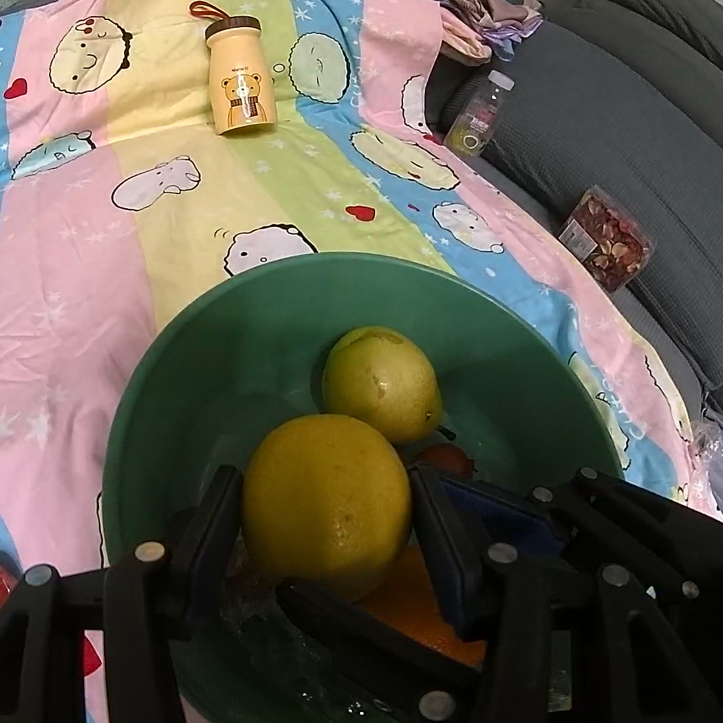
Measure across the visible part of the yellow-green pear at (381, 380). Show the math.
Physical span: about 6.3 cm
Opposite edges: (327, 355), (443, 409)
Span in pixels = sqrt((443 - 327)^2 + (409 - 355)^2) = 128 px
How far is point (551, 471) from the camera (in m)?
0.183
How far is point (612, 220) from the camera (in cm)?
40.0
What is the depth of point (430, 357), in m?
0.209
